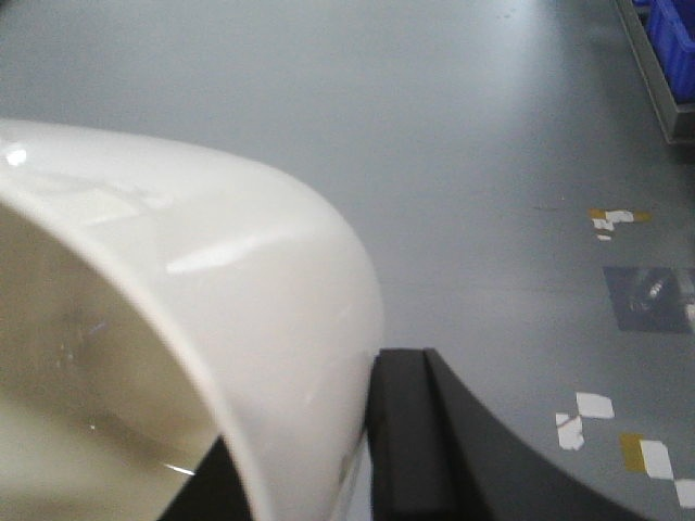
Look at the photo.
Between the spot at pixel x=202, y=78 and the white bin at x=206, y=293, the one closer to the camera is the white bin at x=206, y=293.
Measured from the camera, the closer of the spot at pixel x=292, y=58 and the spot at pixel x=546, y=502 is the spot at pixel x=546, y=502.
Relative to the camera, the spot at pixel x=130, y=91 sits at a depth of 1.855 m.
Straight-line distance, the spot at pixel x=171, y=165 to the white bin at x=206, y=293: 0.030 m.
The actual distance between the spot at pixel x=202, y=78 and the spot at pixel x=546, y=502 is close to 1.721 m.
